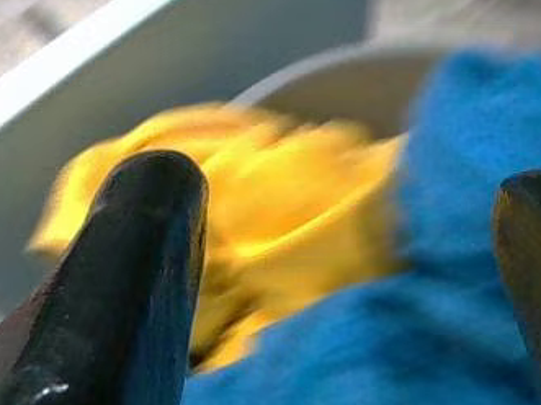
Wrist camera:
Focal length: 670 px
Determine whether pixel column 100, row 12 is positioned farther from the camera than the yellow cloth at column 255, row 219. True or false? true
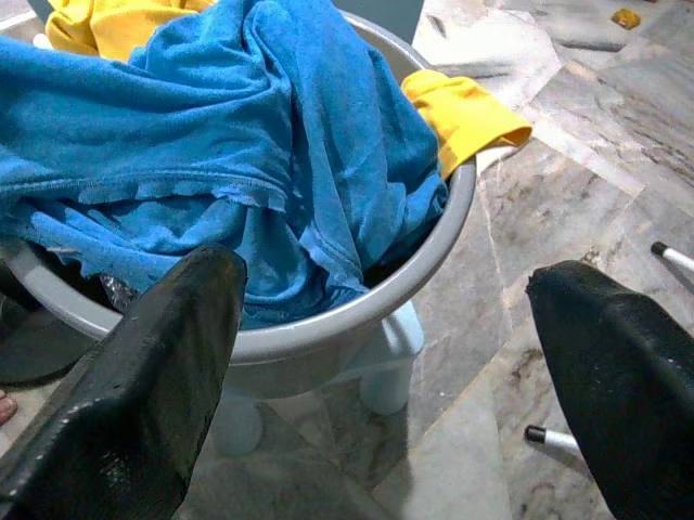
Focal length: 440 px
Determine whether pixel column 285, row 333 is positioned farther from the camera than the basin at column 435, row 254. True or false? false
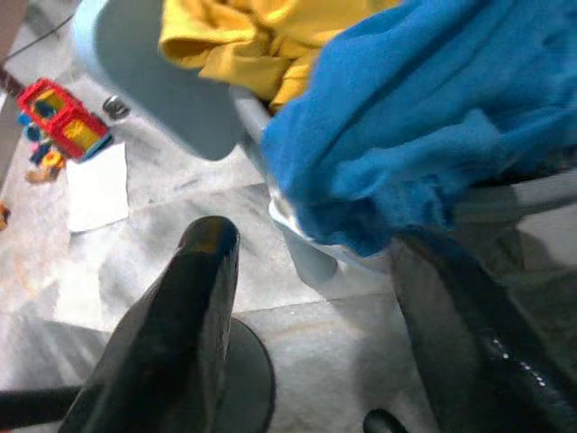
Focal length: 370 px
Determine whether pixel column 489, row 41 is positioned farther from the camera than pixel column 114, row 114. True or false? false
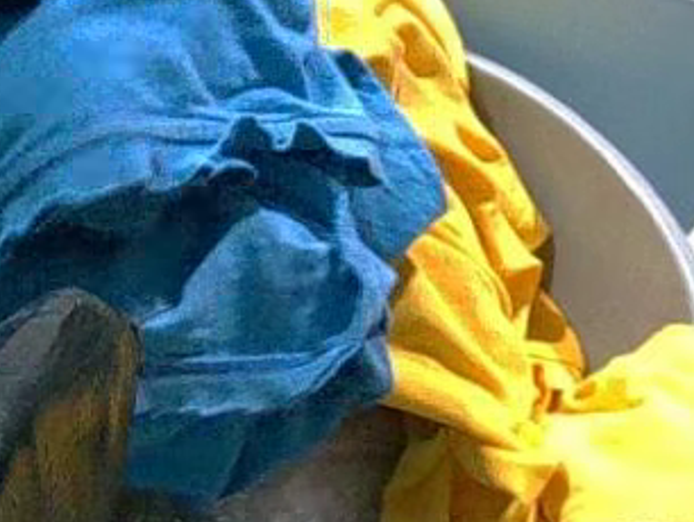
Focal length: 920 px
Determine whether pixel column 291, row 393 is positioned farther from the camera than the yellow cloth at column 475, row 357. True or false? false
